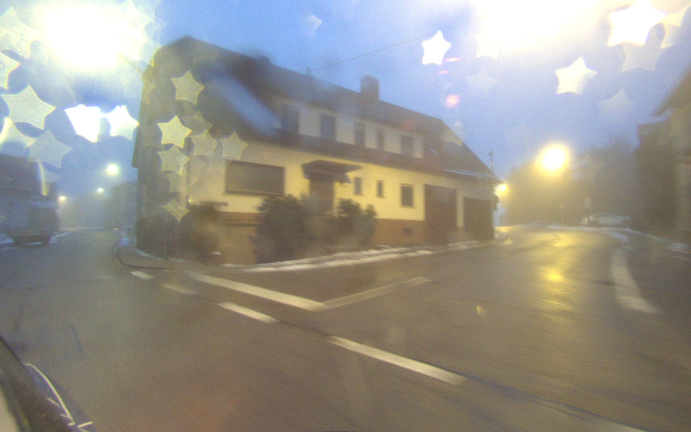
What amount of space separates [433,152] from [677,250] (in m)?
14.0

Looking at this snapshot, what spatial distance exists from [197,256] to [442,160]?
56.0 feet

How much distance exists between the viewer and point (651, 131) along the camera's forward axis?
20471 millimetres

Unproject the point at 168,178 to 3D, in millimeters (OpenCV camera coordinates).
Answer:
(-7027, -1460, 14707)

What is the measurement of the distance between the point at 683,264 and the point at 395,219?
41.5ft

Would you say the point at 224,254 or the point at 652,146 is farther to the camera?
the point at 652,146

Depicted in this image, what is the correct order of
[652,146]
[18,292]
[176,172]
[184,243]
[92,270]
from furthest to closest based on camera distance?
1. [652,146]
2. [176,172]
3. [184,243]
4. [92,270]
5. [18,292]

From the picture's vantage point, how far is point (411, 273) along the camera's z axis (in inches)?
401

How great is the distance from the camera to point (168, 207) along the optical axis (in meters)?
14.6

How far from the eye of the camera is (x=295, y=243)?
1410 cm

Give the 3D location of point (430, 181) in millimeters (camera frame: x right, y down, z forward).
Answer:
(5663, -2028, 22572)

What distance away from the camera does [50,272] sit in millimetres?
11005

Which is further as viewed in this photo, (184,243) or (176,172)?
(176,172)

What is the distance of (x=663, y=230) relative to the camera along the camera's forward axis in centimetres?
1749

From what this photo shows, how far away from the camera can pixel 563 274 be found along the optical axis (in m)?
9.44

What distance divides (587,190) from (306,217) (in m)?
37.3

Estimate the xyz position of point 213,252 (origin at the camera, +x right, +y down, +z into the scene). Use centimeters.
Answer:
(-451, 132, 1280)

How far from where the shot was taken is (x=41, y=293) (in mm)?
7671

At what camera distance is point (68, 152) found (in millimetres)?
1990

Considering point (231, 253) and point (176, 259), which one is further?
point (231, 253)

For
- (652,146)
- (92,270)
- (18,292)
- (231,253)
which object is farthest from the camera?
(652,146)

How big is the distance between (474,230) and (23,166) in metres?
48.3

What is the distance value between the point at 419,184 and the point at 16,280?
18556 millimetres
